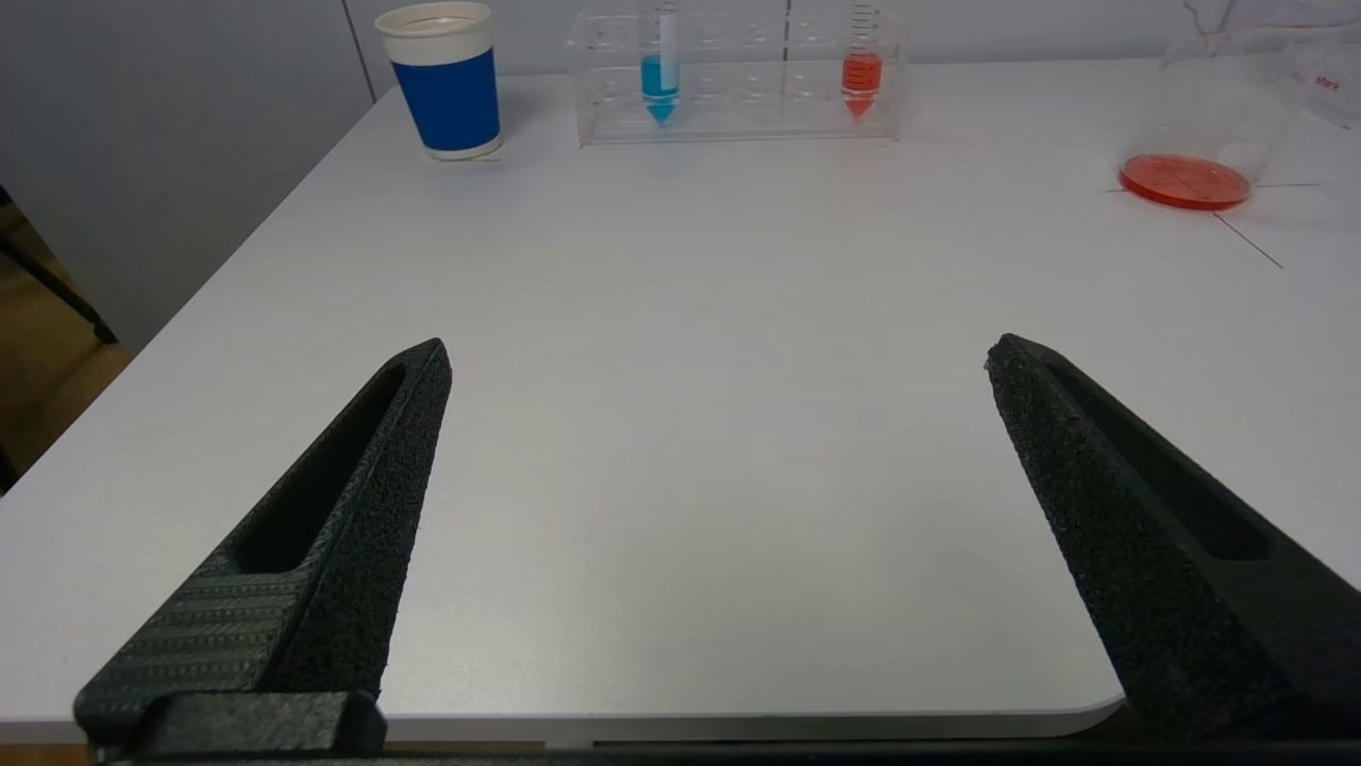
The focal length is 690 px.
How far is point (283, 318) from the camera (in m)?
0.366
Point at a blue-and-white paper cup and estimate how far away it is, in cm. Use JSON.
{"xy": [437, 33], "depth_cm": 43.9}
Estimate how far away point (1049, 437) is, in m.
0.100
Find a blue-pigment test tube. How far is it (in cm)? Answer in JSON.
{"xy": [664, 44], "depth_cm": 49.5}
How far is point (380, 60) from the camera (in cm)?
66.8
